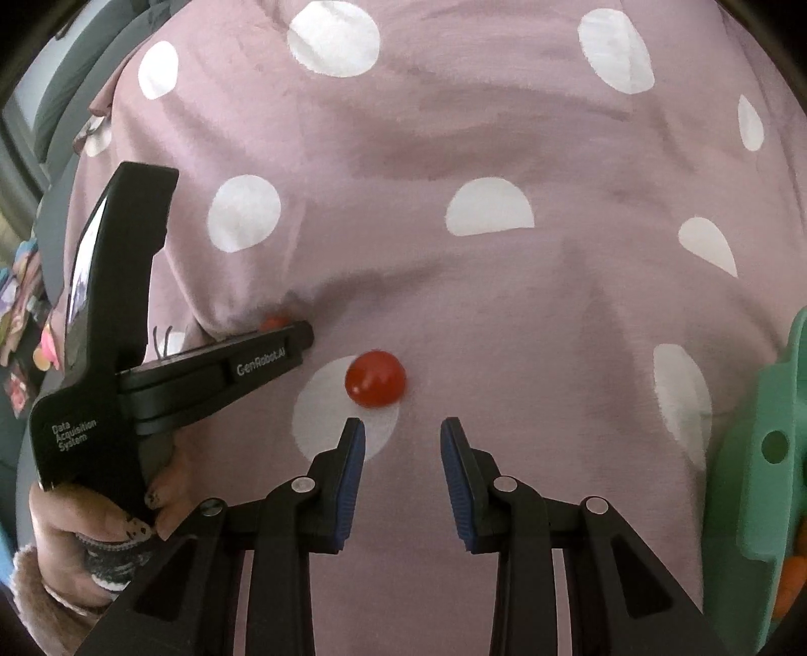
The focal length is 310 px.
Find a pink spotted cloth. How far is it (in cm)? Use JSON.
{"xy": [550, 203], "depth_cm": 19.6}
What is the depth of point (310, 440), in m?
0.165
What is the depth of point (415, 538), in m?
0.124
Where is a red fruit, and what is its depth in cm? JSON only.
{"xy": [377, 377], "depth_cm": 15.8}
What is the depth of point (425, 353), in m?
0.174
